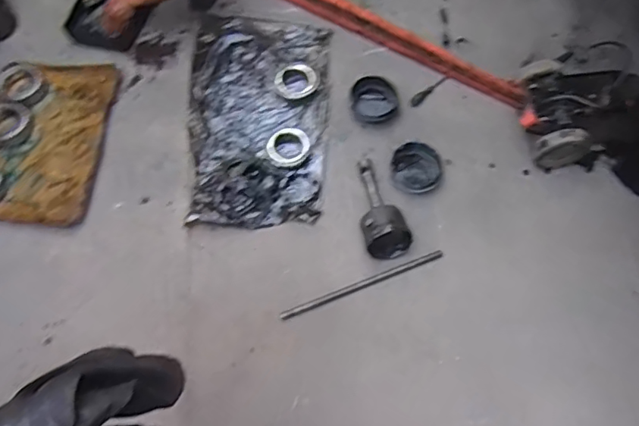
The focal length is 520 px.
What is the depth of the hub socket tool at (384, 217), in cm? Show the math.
Edge pixels: (358, 162), (405, 253)
Real span parallel to the image plane ≈ 29.8 cm
Span in pixels = √((405 − 358)² + (253 − 162)²) = 102 px
Depth = focal length × real span ÷ span in pixels = 520 × 29.8 ÷ 102 = 151.9 cm
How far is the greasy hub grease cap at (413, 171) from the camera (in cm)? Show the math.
Edge pixels: (416, 141), (416, 194)
Real span parallel to the image plane ≈ 16.6 cm
Span in pixels = 194 − 141 = 53 px
Depth = focal length × real span ÷ span in pixels = 520 × 16.6 ÷ 53 = 162.9 cm
